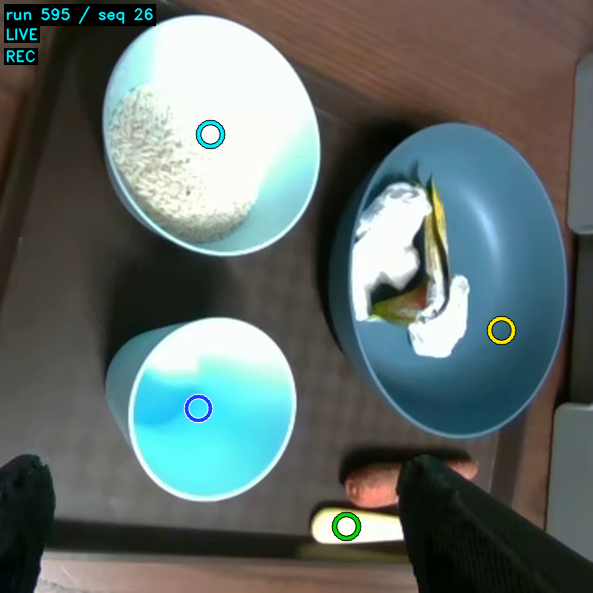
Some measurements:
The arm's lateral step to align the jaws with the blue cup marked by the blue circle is 1.3 cm to the left.
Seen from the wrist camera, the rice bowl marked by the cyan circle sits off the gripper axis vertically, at 2.2 cm up.
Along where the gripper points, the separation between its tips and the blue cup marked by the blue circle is 16.9 cm.
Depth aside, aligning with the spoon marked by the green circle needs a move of 8.0 cm to the right and 21.3 cm down.
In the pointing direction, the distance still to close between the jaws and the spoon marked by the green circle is 17.4 cm.
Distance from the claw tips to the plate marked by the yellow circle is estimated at 37.1 cm.
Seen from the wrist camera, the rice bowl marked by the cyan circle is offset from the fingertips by 0.7 cm to the left.
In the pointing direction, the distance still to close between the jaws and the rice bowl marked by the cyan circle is 24.2 cm.
